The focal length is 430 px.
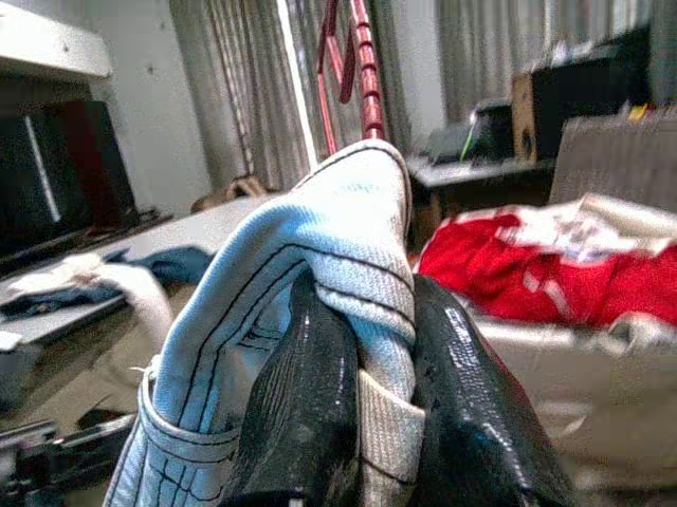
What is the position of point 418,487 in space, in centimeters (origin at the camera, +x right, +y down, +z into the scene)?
(1.1, 3.4, 6.1)

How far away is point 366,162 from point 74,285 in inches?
40.09

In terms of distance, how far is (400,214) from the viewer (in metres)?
0.081

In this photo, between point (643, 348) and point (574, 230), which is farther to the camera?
point (574, 230)

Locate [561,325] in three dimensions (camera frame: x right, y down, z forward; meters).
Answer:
(0.270, 0.092, 0.524)

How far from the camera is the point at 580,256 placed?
627 mm

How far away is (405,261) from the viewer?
7.4cm

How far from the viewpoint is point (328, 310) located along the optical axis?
72 millimetres

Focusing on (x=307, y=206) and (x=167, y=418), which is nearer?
(x=307, y=206)

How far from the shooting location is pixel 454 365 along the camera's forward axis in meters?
0.062

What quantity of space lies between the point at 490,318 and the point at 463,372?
0.556 m

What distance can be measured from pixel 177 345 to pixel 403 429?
0.065 meters

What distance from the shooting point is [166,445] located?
0.359 feet

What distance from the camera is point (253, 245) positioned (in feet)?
0.295

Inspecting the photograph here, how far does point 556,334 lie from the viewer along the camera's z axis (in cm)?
52.0

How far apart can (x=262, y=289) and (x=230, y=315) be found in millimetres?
11

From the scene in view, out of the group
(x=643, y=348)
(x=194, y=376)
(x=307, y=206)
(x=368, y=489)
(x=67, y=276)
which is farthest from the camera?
(x=67, y=276)
